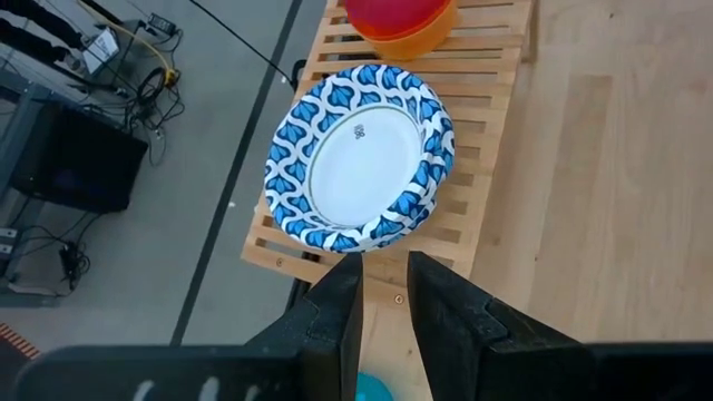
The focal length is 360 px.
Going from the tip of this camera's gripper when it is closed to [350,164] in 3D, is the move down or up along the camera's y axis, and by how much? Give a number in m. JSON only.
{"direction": "up", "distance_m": 0.062}

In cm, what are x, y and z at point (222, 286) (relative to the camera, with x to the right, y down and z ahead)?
(-64.3, 38.8, 168.4)

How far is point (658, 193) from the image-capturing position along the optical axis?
40.5 cm

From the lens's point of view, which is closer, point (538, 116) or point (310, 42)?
point (538, 116)

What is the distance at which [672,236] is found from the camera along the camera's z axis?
0.39 m

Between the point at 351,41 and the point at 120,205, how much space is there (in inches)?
88.45

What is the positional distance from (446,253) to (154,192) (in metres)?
2.17

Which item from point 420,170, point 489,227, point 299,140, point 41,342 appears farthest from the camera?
point 41,342

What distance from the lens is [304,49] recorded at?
6.138 ft

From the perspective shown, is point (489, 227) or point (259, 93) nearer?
point (489, 227)

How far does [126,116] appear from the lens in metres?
2.27

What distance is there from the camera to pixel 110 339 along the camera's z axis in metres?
1.91

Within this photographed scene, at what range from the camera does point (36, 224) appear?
7.301ft

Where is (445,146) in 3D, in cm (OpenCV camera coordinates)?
(7.2, -4.8, 30.4)

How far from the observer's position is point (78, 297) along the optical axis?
2.12 meters

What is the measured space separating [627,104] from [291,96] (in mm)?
1590

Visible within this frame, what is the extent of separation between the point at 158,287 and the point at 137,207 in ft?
1.79

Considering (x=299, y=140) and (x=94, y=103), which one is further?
(x=94, y=103)

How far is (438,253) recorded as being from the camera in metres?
0.32

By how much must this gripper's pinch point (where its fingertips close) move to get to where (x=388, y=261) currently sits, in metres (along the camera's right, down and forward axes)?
(0.017, 0.035, 0.229)

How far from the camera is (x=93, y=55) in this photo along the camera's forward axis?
2412mm

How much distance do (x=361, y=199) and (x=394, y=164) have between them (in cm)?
4.9

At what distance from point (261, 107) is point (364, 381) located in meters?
1.68

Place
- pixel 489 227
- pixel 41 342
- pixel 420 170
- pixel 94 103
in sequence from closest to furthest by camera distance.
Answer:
pixel 420 170
pixel 489 227
pixel 41 342
pixel 94 103

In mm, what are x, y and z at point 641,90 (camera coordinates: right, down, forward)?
(348, -140, 440)

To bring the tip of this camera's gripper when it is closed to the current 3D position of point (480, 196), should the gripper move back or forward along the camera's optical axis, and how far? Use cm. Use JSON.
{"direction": "forward", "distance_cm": 21.3}

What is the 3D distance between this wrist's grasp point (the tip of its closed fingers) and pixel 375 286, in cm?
23.6
